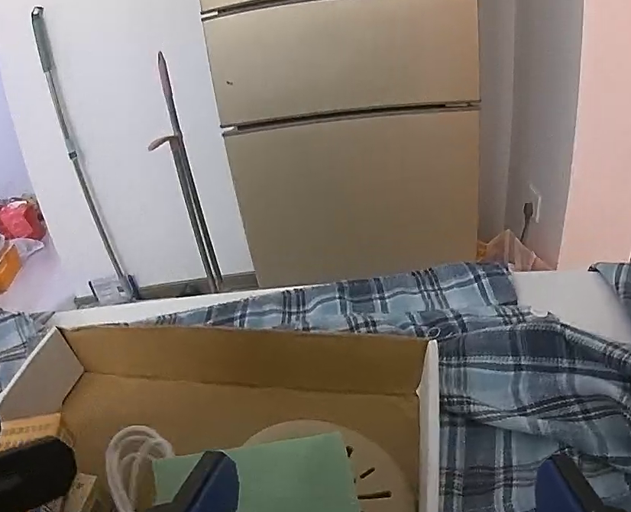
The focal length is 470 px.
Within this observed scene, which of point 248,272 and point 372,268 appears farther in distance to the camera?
point 248,272

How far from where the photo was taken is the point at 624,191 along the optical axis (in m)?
1.00

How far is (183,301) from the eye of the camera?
1.205 feet

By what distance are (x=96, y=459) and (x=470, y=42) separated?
0.88 meters

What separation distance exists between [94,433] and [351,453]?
0.526ft

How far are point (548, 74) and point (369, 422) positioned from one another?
3.760 ft

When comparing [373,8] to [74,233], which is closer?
[373,8]

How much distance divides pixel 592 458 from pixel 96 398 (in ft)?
0.94

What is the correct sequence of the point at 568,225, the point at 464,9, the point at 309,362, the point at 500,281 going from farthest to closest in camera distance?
the point at 568,225, the point at 464,9, the point at 500,281, the point at 309,362

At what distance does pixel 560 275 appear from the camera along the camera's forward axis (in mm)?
327

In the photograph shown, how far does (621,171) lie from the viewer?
3.188 ft

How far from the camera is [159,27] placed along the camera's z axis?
1.27m

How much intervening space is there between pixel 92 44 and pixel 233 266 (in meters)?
0.95

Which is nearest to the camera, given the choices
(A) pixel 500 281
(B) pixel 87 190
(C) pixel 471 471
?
(C) pixel 471 471

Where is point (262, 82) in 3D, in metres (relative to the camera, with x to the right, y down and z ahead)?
(-0.110, -0.341, 0.877)

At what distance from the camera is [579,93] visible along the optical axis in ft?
2.95

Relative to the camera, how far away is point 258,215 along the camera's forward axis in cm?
102.2

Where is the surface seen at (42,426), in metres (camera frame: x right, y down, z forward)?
(-0.141, 0.077, 0.196)

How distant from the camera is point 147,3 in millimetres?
1229

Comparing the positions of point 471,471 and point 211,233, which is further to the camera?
point 211,233

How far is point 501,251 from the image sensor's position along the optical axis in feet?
4.23

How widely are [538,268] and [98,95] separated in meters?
1.45

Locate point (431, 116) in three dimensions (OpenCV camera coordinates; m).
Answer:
(0.220, -0.281, 0.880)
